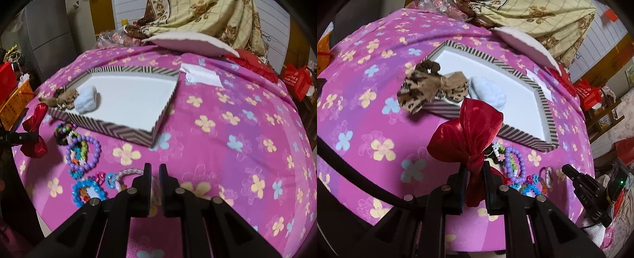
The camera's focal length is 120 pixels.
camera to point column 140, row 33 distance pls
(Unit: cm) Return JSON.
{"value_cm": 69}
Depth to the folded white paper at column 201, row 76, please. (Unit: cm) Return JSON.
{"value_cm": 32}
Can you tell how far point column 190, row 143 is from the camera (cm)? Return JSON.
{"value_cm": 19}
